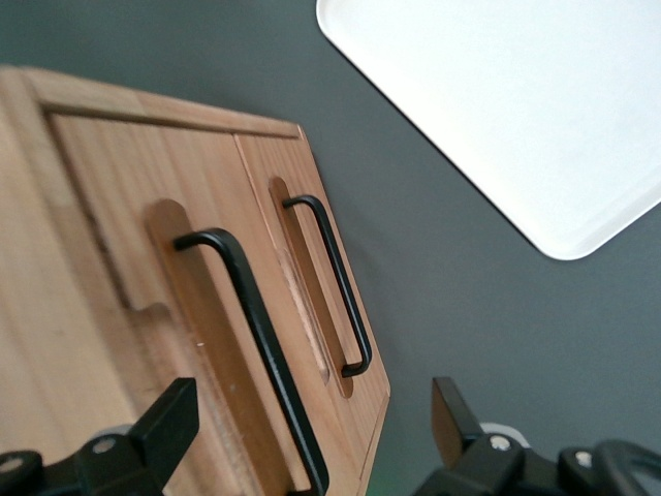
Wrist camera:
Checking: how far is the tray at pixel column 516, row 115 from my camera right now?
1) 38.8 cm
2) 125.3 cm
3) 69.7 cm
1
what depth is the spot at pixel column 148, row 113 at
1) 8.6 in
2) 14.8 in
1
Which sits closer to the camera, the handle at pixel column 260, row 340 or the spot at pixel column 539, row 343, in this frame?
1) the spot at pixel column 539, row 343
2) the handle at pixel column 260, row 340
2
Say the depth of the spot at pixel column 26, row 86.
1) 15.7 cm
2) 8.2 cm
1
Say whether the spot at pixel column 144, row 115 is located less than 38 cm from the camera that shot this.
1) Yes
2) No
1
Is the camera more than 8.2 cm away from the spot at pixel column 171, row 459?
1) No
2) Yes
2
